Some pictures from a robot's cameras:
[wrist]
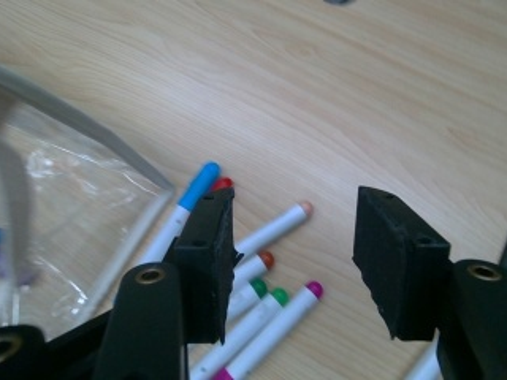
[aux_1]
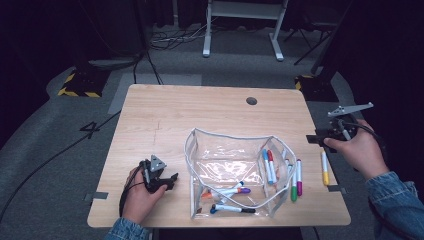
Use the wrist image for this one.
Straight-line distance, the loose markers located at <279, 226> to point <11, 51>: 331 mm.
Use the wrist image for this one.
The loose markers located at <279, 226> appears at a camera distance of 274 mm.
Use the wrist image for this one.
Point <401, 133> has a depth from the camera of 313 mm.
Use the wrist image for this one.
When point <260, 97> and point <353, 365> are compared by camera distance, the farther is point <260, 97>.
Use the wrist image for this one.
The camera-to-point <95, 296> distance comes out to 266 mm.
